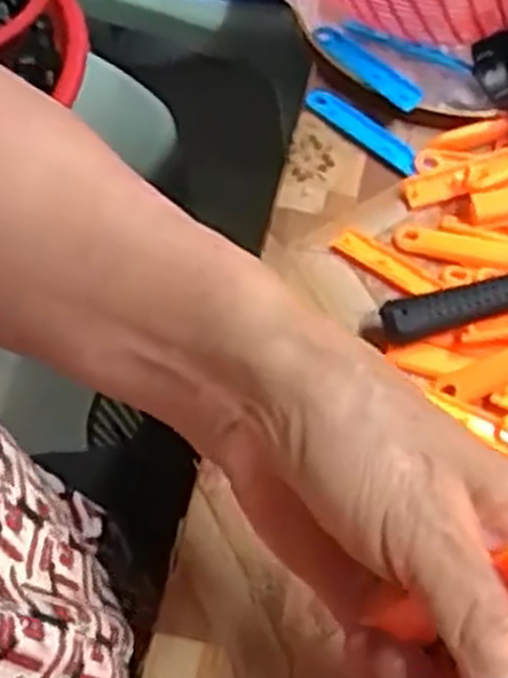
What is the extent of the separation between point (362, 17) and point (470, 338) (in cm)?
19.2

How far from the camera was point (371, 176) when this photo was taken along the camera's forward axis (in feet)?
1.456

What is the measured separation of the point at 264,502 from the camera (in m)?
0.276

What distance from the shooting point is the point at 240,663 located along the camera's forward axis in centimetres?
33.2

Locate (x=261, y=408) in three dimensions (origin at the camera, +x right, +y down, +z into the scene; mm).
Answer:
(3, 20, 262)

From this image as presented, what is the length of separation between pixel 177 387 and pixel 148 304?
28 millimetres

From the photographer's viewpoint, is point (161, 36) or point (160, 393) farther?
point (161, 36)

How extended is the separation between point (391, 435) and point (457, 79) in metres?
0.274

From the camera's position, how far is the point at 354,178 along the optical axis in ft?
1.455

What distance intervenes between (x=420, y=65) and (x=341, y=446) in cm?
28.1

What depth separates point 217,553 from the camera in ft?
1.155

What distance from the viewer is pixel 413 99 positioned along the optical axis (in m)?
0.442

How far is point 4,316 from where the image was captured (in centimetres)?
31.7

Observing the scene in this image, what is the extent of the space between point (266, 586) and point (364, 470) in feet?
0.420

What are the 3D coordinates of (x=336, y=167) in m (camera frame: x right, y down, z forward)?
(0.042, -0.085, 0.446)

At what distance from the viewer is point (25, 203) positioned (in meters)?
0.314

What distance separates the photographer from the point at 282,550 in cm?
27.9

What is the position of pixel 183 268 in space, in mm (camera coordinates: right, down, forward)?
(-22, -22, 288)
